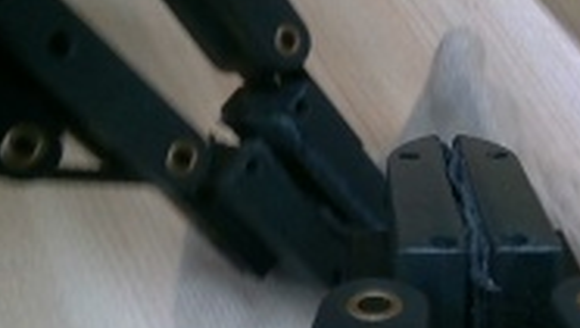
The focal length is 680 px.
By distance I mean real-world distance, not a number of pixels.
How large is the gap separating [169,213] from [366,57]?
0.218 ft

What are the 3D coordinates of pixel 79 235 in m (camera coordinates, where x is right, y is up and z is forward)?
(-0.054, -0.019, 0.189)

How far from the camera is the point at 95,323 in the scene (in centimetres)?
17.9

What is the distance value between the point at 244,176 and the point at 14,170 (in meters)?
0.03

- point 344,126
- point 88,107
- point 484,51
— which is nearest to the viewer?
point 88,107

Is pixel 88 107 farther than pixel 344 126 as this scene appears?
No

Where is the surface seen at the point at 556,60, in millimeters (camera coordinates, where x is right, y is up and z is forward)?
(69, 27, 168)

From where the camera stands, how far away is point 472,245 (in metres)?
0.07

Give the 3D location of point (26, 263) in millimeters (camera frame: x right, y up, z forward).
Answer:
(-68, -26, 191)

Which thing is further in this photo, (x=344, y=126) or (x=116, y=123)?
(x=344, y=126)

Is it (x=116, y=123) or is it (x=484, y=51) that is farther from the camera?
(x=484, y=51)

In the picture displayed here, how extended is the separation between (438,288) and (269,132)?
0.141 feet

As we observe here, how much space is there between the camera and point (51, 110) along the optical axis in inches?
3.54

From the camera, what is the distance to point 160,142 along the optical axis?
9.4cm

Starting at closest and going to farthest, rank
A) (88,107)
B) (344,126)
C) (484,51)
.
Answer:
(88,107)
(344,126)
(484,51)

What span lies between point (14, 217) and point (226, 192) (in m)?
0.12

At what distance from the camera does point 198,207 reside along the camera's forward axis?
0.334ft

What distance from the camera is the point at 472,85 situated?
17.0cm

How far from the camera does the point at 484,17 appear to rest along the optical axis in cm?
17.8

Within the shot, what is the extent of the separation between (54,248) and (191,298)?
1.67 inches

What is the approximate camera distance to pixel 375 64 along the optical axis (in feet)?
0.60

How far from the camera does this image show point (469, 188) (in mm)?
84

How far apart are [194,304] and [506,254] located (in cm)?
11.7
